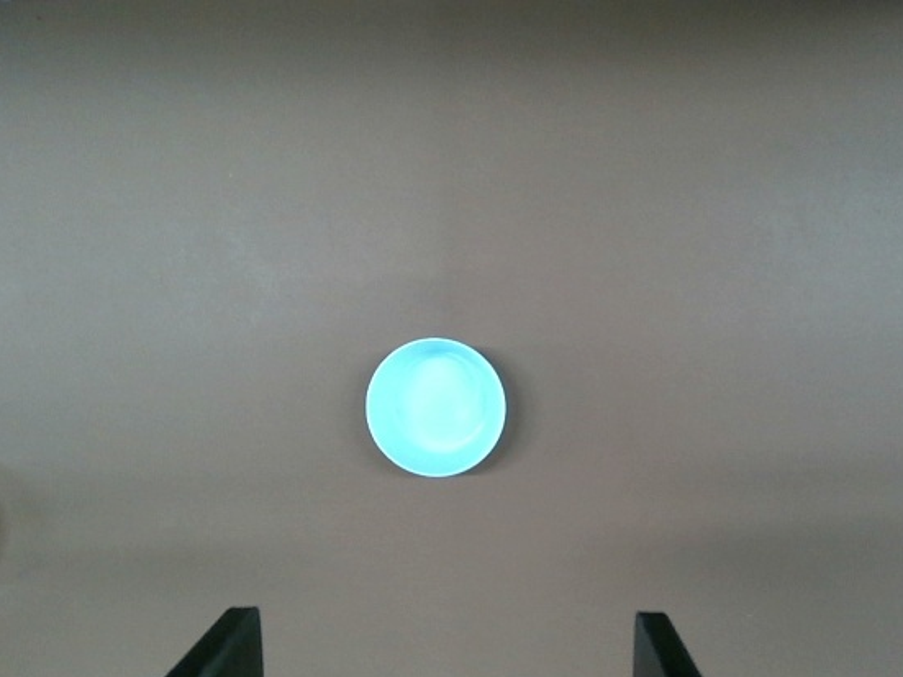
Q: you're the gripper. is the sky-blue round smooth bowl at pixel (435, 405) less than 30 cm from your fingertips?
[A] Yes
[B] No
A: [B]
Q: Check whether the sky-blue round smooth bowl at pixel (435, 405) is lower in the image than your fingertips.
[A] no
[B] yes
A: [A]
